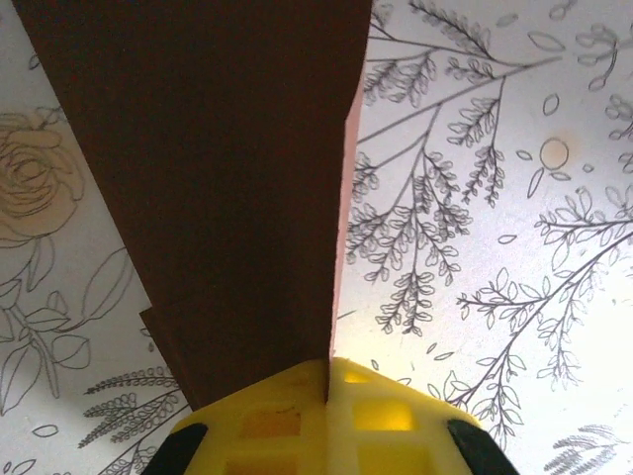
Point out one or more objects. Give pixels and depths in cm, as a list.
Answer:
- bench [514,247]: 10.9 cm
- folded paper [227,198]: 9.7 cm

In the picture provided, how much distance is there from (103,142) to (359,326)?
7.9 cm

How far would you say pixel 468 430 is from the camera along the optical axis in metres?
0.061

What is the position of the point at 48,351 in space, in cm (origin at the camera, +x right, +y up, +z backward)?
(-6.6, -2.8, -9.3)

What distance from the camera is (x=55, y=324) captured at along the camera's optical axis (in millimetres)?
93

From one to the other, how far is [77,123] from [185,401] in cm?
7.3

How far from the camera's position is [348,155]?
0.101 m

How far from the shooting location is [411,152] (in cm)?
10.3

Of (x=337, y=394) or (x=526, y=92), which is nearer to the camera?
(x=337, y=394)

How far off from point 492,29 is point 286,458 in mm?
115

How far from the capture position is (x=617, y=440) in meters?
0.118

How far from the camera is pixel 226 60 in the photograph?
93 millimetres

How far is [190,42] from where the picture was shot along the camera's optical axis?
92 mm

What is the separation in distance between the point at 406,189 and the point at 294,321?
0.151ft

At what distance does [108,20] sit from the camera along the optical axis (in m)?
0.089

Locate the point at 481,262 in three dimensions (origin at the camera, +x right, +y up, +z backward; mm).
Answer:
(45, -7, -108)

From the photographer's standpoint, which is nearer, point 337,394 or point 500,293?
point 337,394
